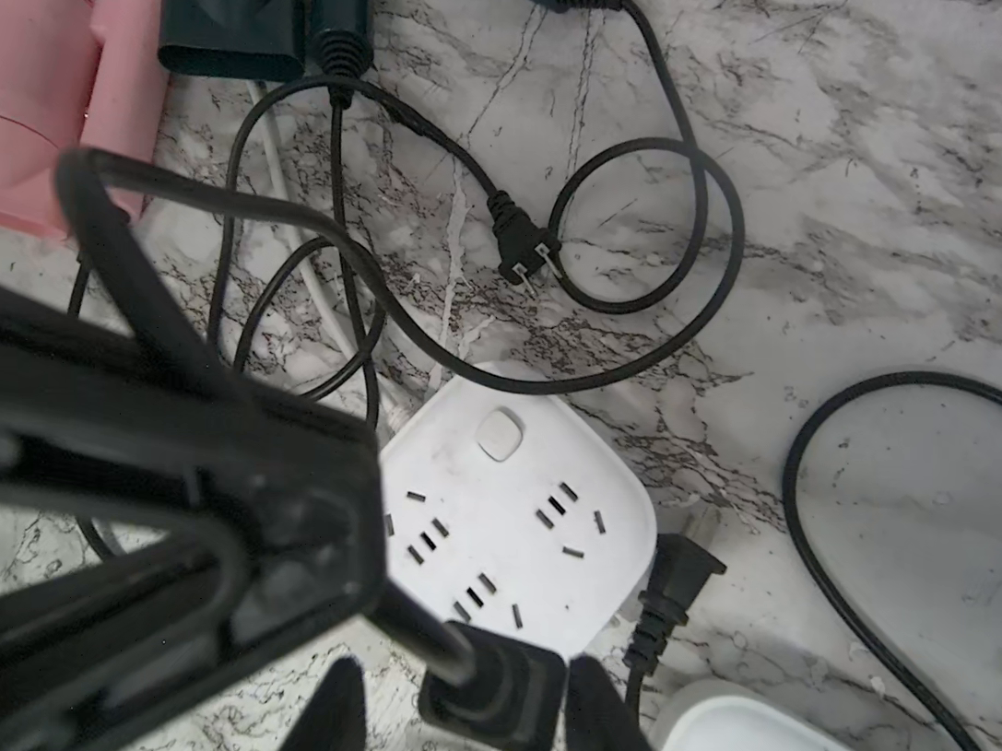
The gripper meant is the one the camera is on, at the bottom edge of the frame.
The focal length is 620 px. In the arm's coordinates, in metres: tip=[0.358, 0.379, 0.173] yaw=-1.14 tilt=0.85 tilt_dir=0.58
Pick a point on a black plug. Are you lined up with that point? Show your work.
Black plug: at (684, 566)
Spot straight below the gripper: (539, 646)
Gap right in the picture ~ 0.052 m
Gap up in the picture ~ 0.025 m
Picture right, in the arm's axes = (cos(yaw), sin(yaw)) = (cos(-1.14), sin(-1.14)) = (0.418, -0.909)
Picture up, in the arm's axes = (-sin(yaw), cos(yaw)) = (0.909, 0.418)
Move = gap right * picture right + gap up * picture up = 0.052 * (0.418, -0.909) + 0.025 * (0.909, 0.418) = (0.044, -0.037) m
Target = tip + move = (0.358, 0.379) + (0.044, -0.037) = (0.402, 0.342) m
Length of the move = sqrt(0.044**2 + (-0.037)**2) = 0.057 m
Lined up (within 0.02 m)? 0.057 >= 0.02, so no
